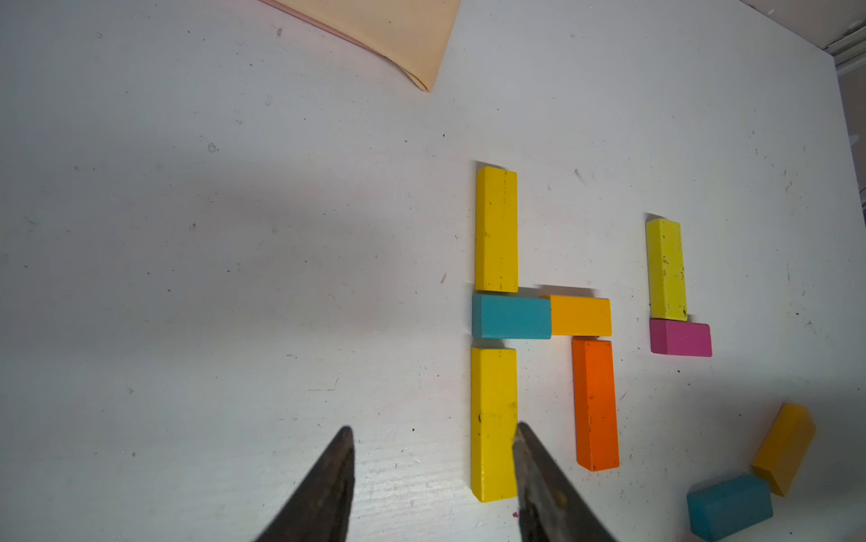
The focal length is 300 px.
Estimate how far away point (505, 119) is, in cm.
26.7
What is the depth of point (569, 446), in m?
0.24
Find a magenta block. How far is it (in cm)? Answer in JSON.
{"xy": [674, 337], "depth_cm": 27.2}
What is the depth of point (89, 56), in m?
0.18
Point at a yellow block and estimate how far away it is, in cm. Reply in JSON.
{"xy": [494, 364], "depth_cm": 21.2}
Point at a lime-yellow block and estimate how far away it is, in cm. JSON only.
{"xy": [665, 266], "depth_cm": 28.4}
